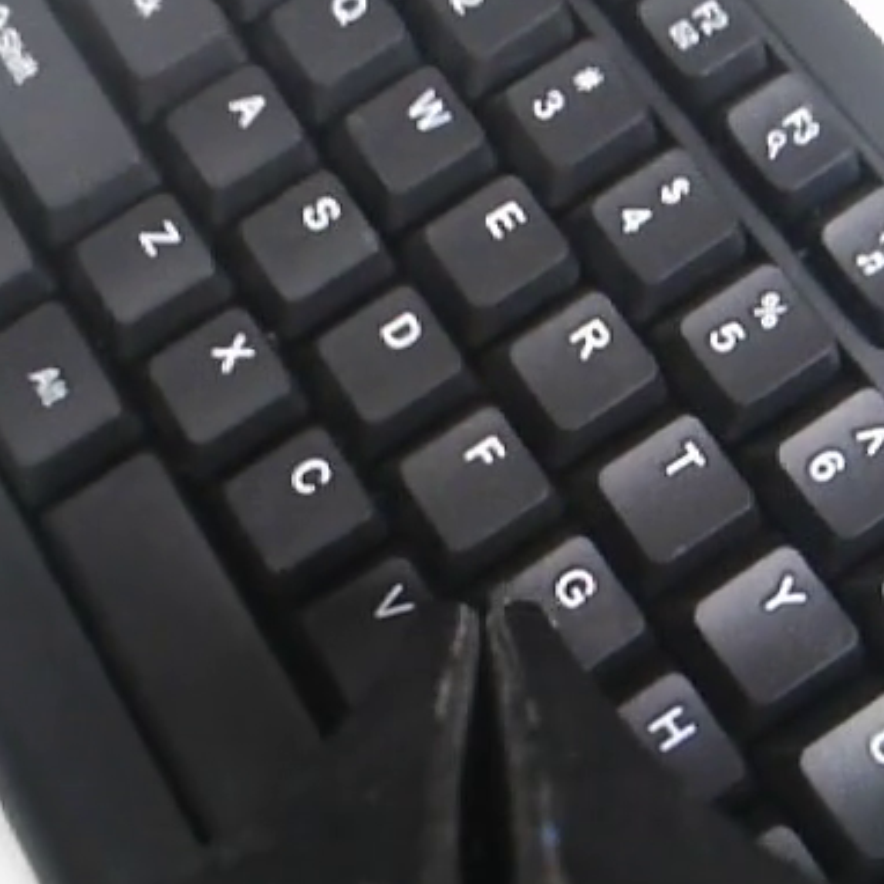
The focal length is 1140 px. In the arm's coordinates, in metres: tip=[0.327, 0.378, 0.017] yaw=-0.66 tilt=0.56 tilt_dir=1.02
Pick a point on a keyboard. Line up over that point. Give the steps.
Keyboard: pixel (401, 334)
Going straight down, the gripper lands at: (482, 739)
Offset right in the image ≈ -0.011 m
Offset up in the image ≈ 0.048 m
Image right, in the arm's axes = (cos(yaw), sin(yaw)) = (cos(-0.66), sin(-0.66)) = (0.790, -0.613)
Image up, in the arm's axes = (-sin(yaw), cos(yaw)) = (0.613, 0.790)
Move = offset right × image right + offset up × image up = -0.011 × (0.790, -0.613) + 0.048 × (0.613, 0.790) = (0.021, 0.045) m
Target = tip + move = (0.327, 0.378) + (0.021, 0.045) = (0.348, 0.423) m
Distance to move = √(0.021² + 0.045²) = 0.050 m
Lined up before moving (within 0.02 m)? 0.050 ≥ 0.02, so no
